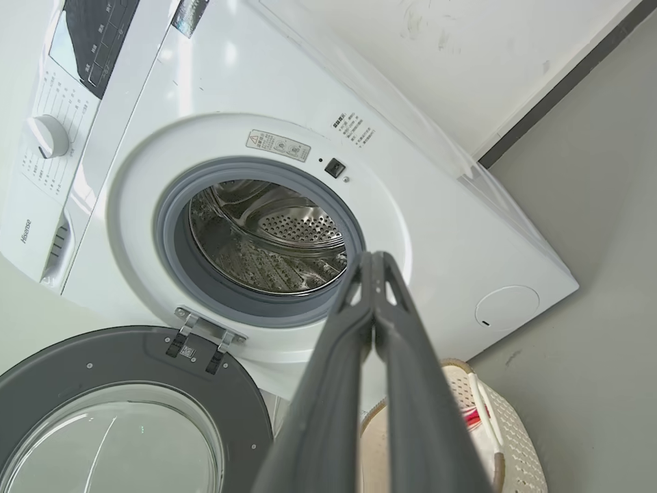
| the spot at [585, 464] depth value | 42.7 centimetres |
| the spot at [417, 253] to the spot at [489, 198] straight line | 15.5 centimetres |
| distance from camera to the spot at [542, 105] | 89.8 centimetres |
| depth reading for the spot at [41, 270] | 61.0 centimetres |
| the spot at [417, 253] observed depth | 52.0 centimetres |
